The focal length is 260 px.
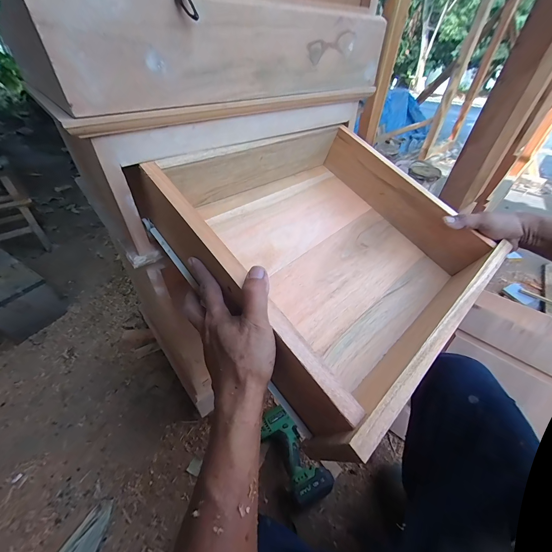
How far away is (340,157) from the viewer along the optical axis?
1.713 feet

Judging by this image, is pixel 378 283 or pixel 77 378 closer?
pixel 378 283

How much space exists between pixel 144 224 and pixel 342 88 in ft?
1.26

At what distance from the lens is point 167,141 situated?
317mm

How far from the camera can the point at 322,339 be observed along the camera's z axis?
33.2 cm

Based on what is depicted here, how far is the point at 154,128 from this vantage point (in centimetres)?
29.8

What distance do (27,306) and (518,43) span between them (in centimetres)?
140.1

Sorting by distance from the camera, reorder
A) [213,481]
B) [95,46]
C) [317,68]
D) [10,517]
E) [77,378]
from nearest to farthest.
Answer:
[213,481]
[95,46]
[317,68]
[10,517]
[77,378]

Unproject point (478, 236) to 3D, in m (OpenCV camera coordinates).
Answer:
(0.319, -0.062, 0.410)

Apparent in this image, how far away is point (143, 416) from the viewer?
0.72m

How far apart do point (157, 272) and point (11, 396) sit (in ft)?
2.58

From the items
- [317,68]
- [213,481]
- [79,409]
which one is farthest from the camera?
[79,409]

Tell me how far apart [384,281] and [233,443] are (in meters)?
0.32

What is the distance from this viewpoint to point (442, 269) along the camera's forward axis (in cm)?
46.3

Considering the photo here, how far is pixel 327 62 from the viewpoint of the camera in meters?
0.39

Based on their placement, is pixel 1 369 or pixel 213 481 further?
pixel 1 369

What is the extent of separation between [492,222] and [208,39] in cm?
45.0

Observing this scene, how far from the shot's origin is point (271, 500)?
0.60 meters

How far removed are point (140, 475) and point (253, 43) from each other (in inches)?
34.14

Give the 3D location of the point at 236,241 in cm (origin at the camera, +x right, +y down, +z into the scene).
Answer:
(-5.8, -5.0, 37.7)

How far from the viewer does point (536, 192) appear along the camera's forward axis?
6.655 feet

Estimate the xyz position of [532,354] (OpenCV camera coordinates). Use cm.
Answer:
(55.9, 17.2, 56.6)
